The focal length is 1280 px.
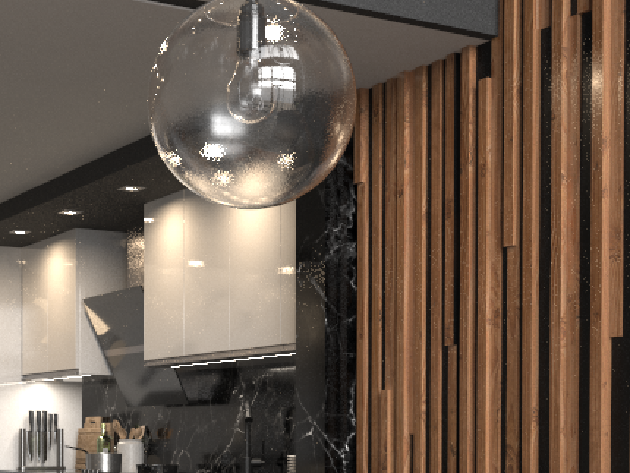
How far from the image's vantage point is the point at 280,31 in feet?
4.66

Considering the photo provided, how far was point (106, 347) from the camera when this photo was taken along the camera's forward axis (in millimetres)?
7217

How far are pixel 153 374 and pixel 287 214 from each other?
179 cm

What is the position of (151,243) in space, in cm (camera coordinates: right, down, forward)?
(-83, 4, 652)

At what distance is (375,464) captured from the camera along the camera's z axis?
469cm

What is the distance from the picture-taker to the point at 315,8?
407 cm

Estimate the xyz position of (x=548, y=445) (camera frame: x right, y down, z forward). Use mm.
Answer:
(724, 651, 4008)

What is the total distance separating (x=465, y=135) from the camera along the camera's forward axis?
175 inches

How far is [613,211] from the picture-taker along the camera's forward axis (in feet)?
12.8

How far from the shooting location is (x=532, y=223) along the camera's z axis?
414 cm

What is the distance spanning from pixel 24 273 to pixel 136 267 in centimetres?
124

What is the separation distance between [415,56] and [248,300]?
1.54 metres

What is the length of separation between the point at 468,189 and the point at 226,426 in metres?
2.63

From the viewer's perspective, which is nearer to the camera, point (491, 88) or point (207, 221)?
point (491, 88)

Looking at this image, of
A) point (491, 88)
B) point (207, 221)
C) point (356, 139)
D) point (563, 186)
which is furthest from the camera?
point (207, 221)

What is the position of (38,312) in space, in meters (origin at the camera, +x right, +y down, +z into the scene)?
(-1.68, 0.45, 7.73)

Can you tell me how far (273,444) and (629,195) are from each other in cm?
281

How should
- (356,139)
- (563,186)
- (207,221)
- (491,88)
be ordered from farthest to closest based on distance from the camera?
(207,221) → (356,139) → (491,88) → (563,186)

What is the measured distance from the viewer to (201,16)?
145cm

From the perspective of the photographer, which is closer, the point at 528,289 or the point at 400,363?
the point at 528,289

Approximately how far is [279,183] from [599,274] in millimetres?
2574

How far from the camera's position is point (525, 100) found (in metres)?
4.23

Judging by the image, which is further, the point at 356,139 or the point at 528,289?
the point at 356,139
